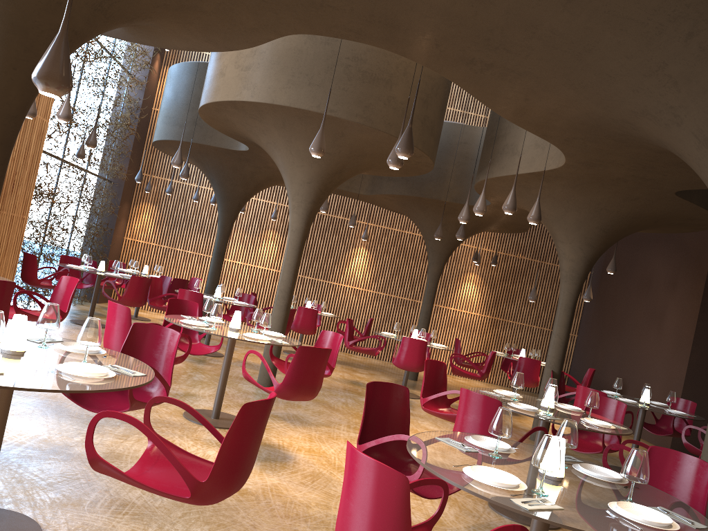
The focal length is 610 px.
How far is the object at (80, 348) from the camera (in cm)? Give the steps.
Endpoints: (61, 345), (105, 351)
Physical size ≈ 31.0 cm
Apparent size = sqrt((105 - 61)^2 + (351 - 345)^2) = 44 px
Depth = focal length * physical size / apparent size = 610 * 31.0 / 44 = 429.8 cm
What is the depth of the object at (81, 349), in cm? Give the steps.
Endpoints: (53, 344), (106, 352)
Physical size ≈ 36.8 cm
Apparent size = sqrt((106 - 53)^2 + (352 - 344)^2) = 54 px
Depth = focal length * physical size / apparent size = 610 * 36.8 / 54 = 415.7 cm
